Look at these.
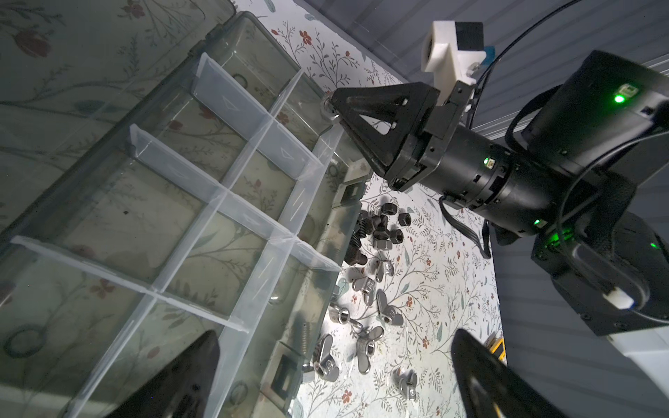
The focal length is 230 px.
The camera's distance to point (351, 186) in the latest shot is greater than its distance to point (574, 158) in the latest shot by 13.7 cm.
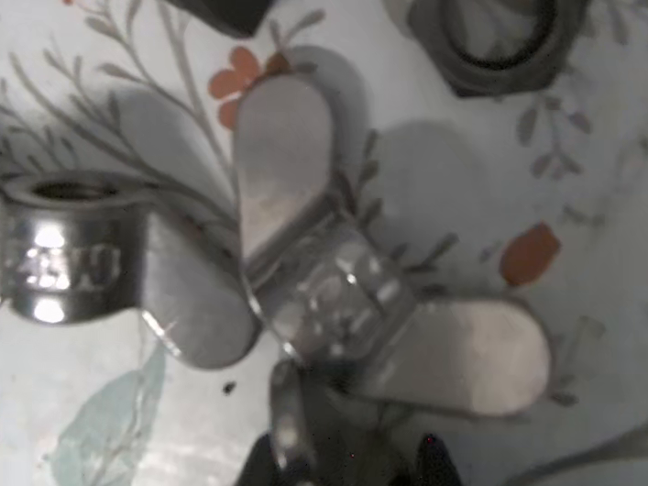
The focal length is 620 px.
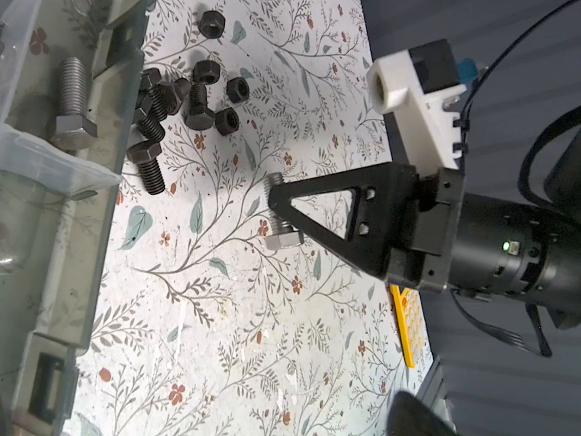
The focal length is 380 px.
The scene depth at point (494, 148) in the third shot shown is 69.6 cm.
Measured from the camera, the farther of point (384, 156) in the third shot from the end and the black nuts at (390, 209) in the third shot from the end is the black nuts at (390, 209) in the third shot from the end.
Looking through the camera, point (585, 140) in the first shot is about 15.2 cm away.
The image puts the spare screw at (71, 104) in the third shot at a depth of 19.6 cm.
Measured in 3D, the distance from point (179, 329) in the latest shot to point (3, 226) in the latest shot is 14.2 cm.
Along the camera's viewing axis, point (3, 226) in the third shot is 17.4 cm out.
